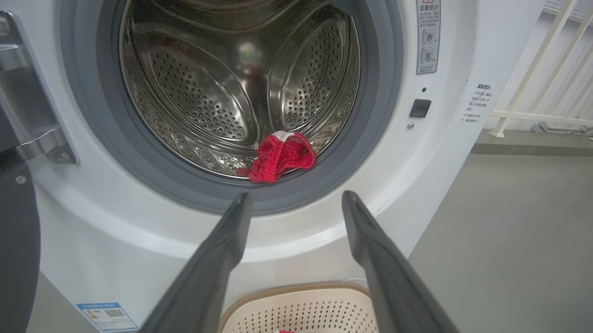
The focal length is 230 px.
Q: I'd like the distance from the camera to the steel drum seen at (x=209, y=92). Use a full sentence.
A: The distance from the camera to the steel drum seen at (x=209, y=92) comes out to 55.3 centimetres.
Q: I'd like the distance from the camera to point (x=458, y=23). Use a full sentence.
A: The distance from the camera to point (x=458, y=23) comes out to 21.9 centimetres.
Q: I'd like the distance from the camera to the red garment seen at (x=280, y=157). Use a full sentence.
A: The distance from the camera to the red garment seen at (x=280, y=157) comes out to 35.0 centimetres.
